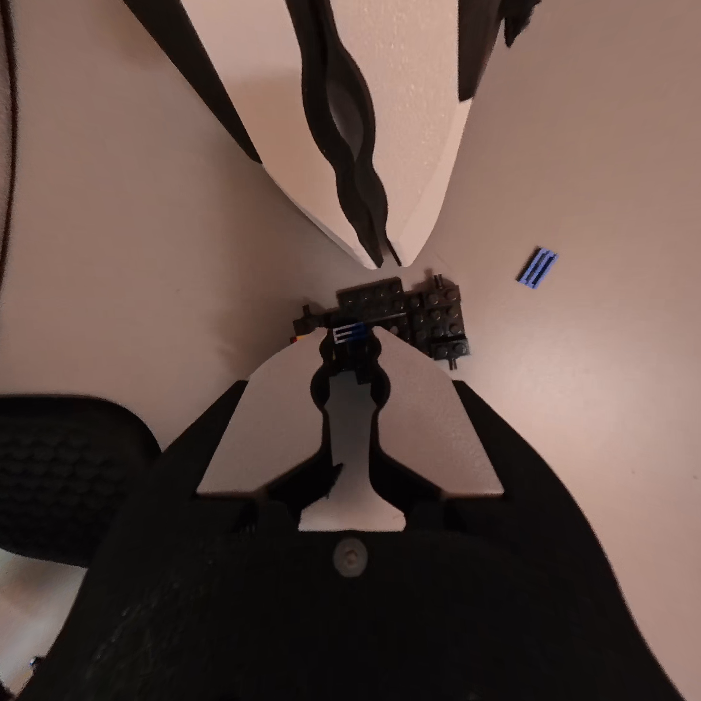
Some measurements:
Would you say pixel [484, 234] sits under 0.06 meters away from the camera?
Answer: No
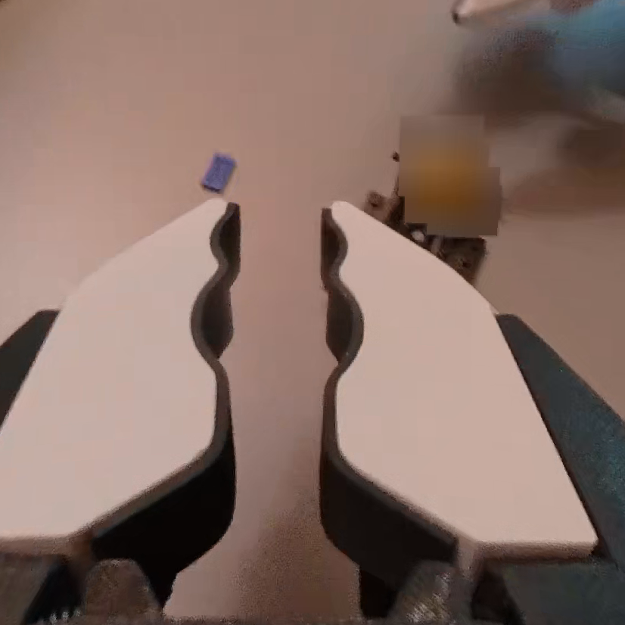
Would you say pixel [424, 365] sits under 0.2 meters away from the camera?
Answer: Yes
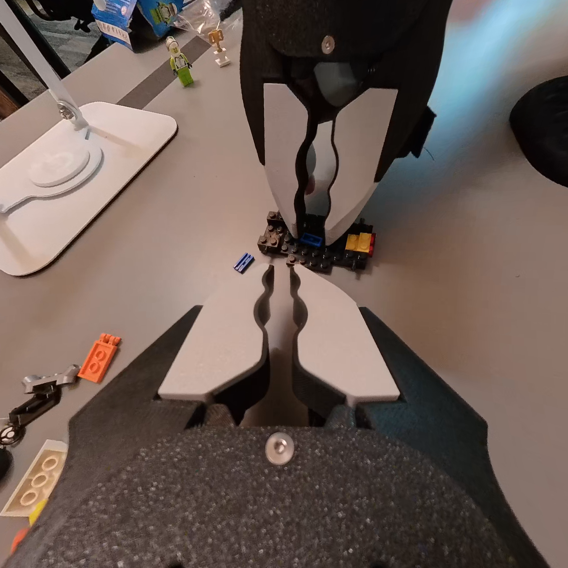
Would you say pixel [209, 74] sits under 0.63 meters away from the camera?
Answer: Yes
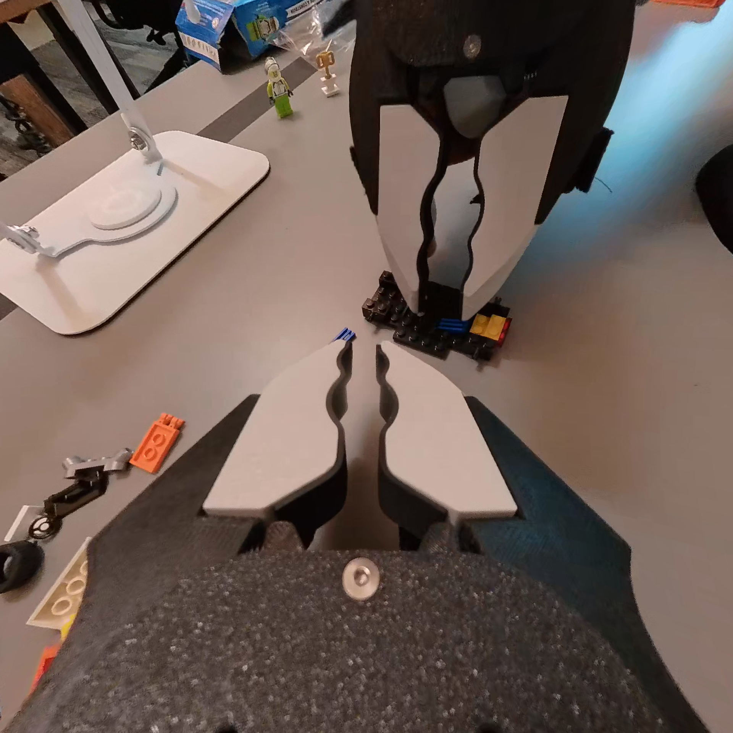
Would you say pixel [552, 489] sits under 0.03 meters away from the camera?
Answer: No
